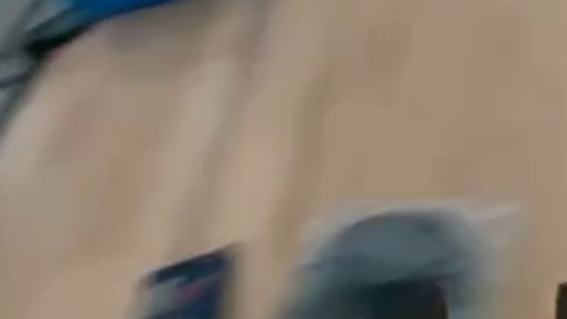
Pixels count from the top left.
The spot at x=70, y=287 has a depth from the camera of 36.5 centimeters.
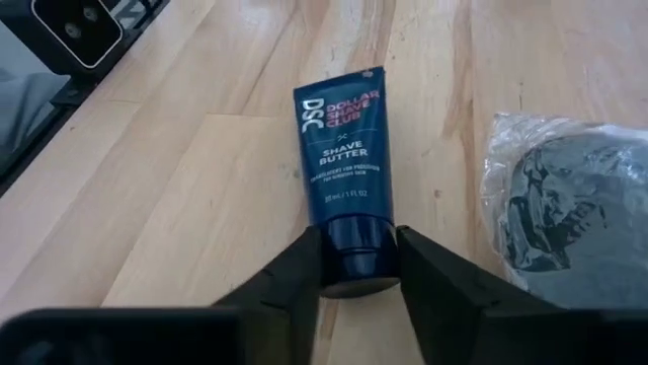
The spot at x=499, y=95 has a depth from the camera of 16.6 centimeters.
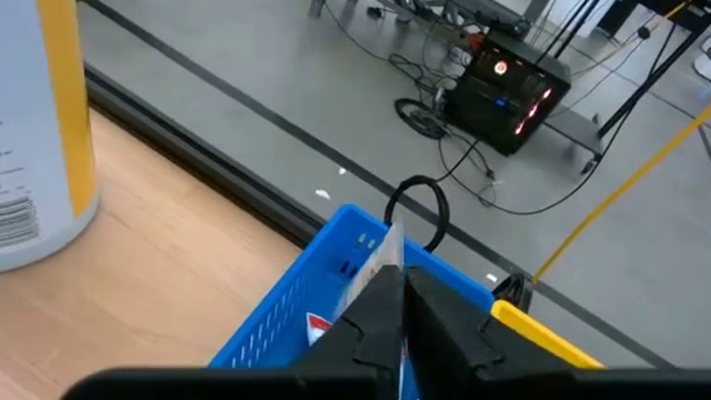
The spot at x=654, y=262 has a depth from the camera of 214.7 centimeters.
